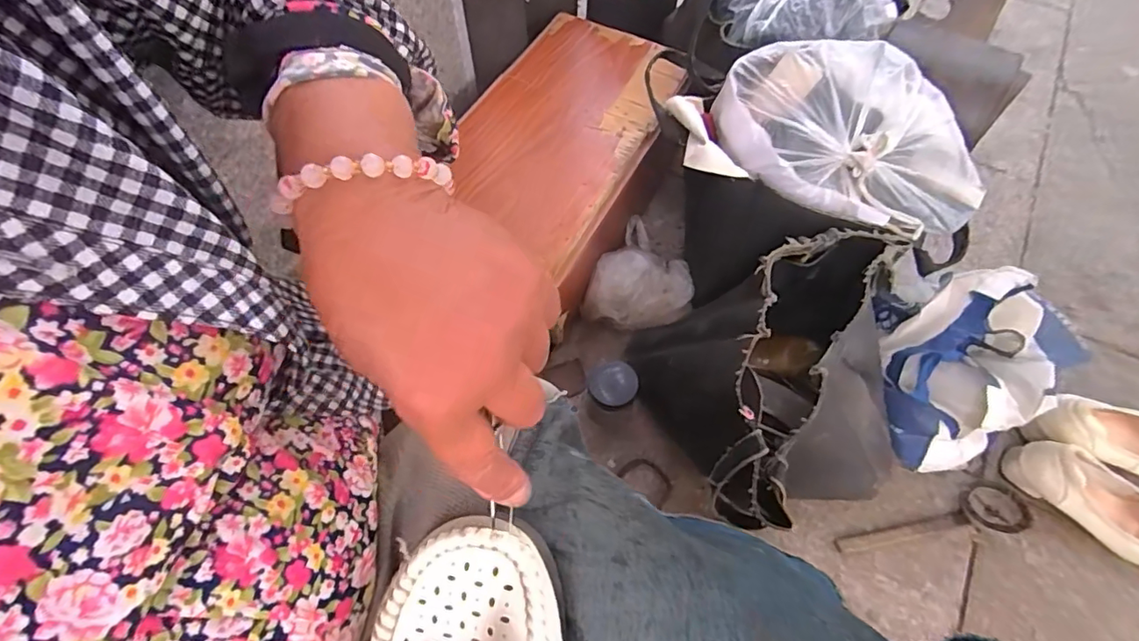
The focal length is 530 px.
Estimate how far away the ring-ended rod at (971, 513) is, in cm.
65.6
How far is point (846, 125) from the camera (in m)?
0.57
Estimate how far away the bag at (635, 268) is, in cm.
77.3
